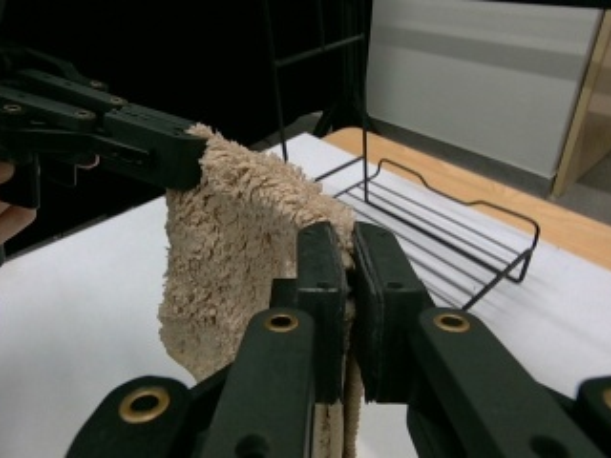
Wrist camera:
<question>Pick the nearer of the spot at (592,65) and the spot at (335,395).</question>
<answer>Should be the spot at (335,395).</answer>
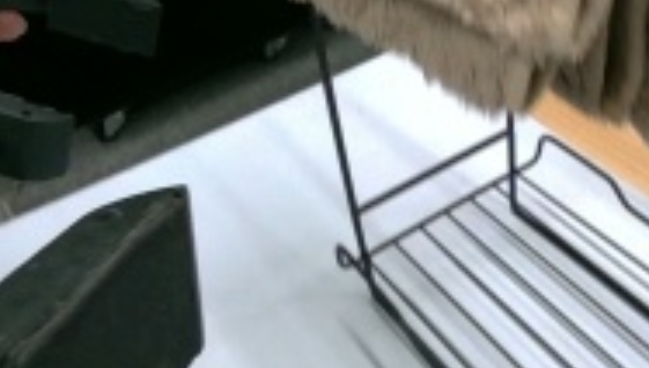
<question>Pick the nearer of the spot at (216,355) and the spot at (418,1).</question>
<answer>Should be the spot at (418,1).</answer>
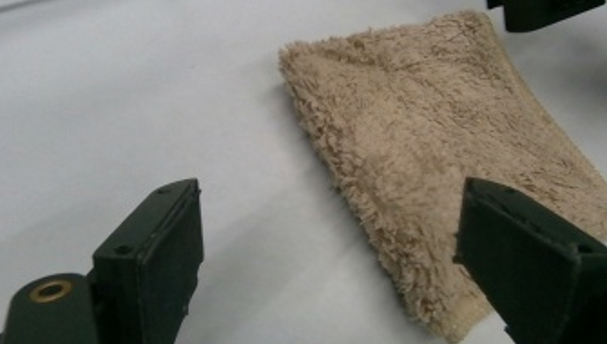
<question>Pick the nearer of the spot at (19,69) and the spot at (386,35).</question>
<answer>Should be the spot at (19,69).</answer>
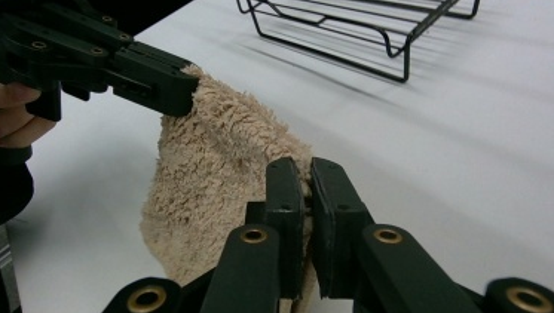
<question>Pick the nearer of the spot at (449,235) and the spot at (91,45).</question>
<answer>Should be the spot at (91,45).</answer>
